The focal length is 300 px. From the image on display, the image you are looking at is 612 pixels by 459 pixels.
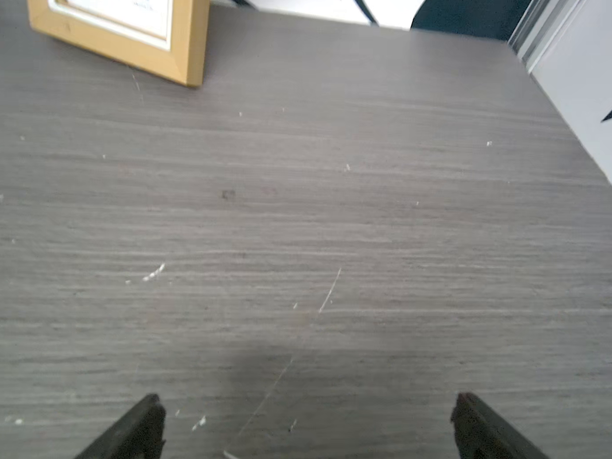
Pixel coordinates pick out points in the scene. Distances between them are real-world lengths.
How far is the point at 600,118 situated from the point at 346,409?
0.399m

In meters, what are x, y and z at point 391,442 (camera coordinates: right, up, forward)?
(0.037, -0.086, 0.124)

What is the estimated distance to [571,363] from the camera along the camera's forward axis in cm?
15.3

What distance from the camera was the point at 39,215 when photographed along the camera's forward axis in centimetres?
16.8

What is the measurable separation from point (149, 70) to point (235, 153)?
10.1cm

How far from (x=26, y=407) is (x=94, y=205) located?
0.098m

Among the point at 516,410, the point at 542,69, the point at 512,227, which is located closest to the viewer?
the point at 516,410

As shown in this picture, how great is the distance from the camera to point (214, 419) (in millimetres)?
123

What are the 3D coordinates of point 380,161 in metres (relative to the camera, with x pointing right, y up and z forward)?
(0.056, 0.048, 0.225)

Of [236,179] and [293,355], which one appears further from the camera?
[236,179]

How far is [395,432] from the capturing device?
0.416 feet

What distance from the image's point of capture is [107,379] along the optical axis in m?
0.127

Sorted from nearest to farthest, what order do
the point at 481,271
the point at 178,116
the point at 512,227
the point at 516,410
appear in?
the point at 516,410
the point at 481,271
the point at 512,227
the point at 178,116

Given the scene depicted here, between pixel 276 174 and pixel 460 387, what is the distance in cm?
15.6

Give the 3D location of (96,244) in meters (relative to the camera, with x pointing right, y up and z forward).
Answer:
(-0.112, -0.008, 0.162)

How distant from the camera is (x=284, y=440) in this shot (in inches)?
4.77

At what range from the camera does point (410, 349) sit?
0.148 m

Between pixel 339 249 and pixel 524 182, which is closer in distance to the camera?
pixel 339 249

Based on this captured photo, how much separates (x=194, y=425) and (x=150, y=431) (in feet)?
0.139

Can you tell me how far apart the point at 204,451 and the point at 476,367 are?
0.130 meters

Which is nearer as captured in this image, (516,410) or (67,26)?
(516,410)

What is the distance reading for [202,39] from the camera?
229 mm

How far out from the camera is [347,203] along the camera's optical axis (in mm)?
197
